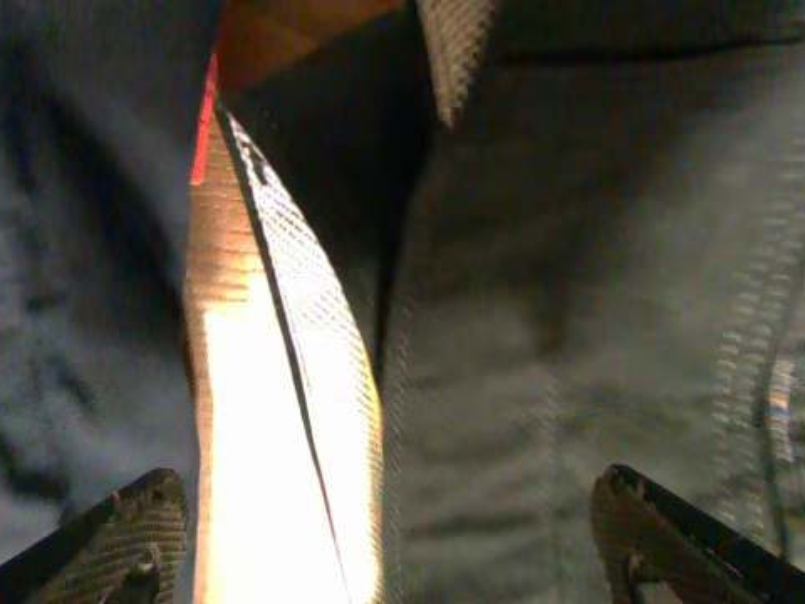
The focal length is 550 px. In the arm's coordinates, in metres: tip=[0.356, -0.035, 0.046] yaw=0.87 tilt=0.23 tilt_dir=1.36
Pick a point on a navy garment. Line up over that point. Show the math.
Navy garment: at (27, 99)
Going straight down, the gripper lands at: (349, 367)
Offset right in the image ≈ -0.053 m
Offset up in the image ≈ 0.065 m
Image right, in the arm's axes = (cos(yaw), sin(yaw)) = (cos(0.87), sin(0.87)) = (0.645, 0.764)
Image up, in the arm's axes = (-sin(yaw), cos(yaw)) = (-0.764, 0.645)
Move = offset right * image right + offset up * image up = -0.053 * (0.645, 0.764) + 0.065 * (-0.764, 0.645) = (-0.084, 0.001) m
Target = tip + move = (0.356, -0.035) + (-0.084, 0.001) = (0.272, -0.034) m
Distance to move = sqrt((-0.084)^2 + 0.001^2) = 0.084 m
Already lined up (within 0.02 m)? 0.084 >= 0.02, so no
